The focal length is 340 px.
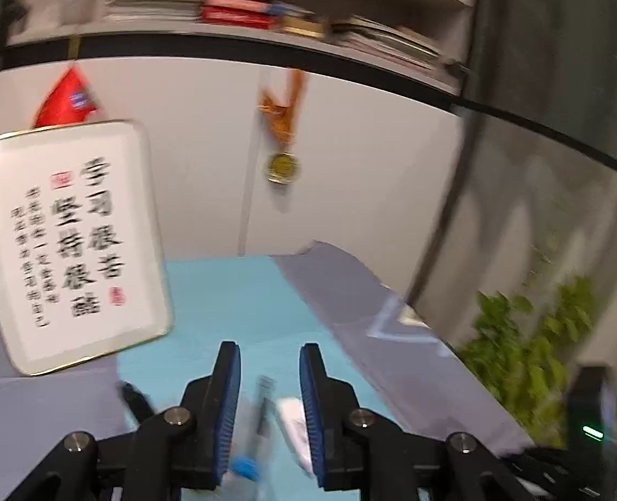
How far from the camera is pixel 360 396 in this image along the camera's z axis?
0.327 metres

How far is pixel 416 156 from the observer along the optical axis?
2.498 ft

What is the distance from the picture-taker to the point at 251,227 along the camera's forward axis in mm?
692

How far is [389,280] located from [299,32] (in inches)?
27.05

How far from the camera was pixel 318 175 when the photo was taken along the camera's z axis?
0.689 meters

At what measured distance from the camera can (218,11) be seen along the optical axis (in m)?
0.469

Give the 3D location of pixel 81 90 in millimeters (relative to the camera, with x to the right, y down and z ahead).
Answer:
(-340, -256, 385)

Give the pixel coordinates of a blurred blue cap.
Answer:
(246, 466)

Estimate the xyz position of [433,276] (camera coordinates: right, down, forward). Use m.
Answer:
(0.397, 0.079, 1.009)

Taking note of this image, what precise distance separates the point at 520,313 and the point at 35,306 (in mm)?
782

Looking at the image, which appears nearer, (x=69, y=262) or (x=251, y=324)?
(x=69, y=262)

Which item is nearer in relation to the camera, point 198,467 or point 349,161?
point 198,467

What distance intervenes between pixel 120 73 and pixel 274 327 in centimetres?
48.0

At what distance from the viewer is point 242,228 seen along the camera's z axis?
26.93 inches

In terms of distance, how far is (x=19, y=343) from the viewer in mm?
221

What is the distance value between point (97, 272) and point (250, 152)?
0.400 metres

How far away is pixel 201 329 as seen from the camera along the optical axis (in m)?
0.363

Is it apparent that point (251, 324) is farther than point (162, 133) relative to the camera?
No
